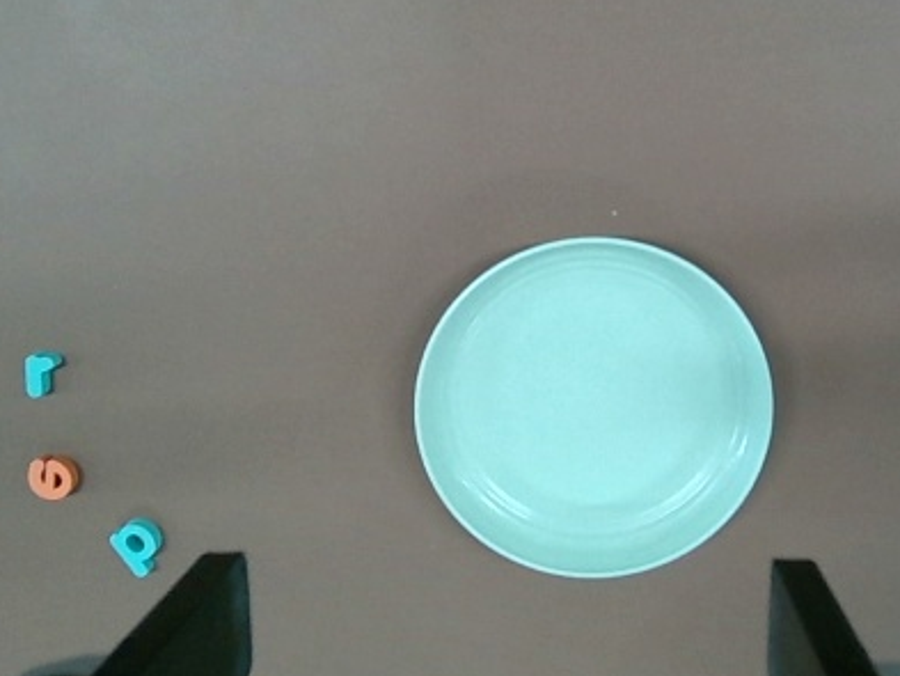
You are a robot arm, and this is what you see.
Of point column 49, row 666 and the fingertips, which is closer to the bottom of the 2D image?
point column 49, row 666

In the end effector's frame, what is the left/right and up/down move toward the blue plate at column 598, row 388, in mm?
right 27, down 56

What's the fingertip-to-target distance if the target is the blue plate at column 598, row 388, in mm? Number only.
345

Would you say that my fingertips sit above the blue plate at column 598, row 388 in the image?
no

